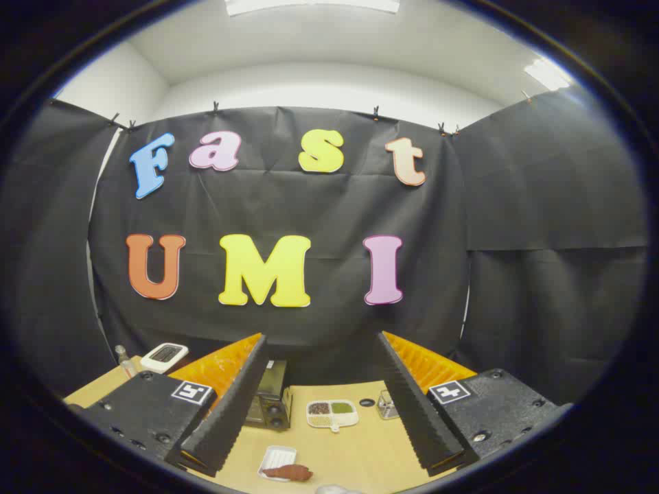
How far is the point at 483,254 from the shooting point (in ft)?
2.564

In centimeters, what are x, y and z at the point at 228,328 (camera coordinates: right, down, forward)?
(-38.6, 35.8, 73.2)

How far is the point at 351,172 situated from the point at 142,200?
974 mm

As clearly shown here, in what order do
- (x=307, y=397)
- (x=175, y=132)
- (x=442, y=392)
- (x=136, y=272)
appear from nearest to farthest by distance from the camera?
1. (x=442, y=392)
2. (x=307, y=397)
3. (x=136, y=272)
4. (x=175, y=132)

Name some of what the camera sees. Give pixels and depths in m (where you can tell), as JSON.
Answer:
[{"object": "white tray", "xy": [275, 458]}, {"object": "toaster oven", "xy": [270, 403], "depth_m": 0.368}]

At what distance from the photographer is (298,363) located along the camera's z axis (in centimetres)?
74.6

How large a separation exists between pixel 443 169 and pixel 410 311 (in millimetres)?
760

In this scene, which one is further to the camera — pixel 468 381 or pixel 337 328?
pixel 337 328

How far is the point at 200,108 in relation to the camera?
787mm

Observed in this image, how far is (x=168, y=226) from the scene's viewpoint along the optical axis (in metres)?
0.740

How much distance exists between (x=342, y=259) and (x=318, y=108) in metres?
0.835

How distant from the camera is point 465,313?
32.61 inches

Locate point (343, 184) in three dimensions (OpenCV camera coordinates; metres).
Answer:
(0.058, -0.291, 0.871)

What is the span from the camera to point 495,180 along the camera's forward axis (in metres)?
0.694

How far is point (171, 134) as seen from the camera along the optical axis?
75.1 cm

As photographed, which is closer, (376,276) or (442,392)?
(442,392)

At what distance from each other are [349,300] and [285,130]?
0.880 m

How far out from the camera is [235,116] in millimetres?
818
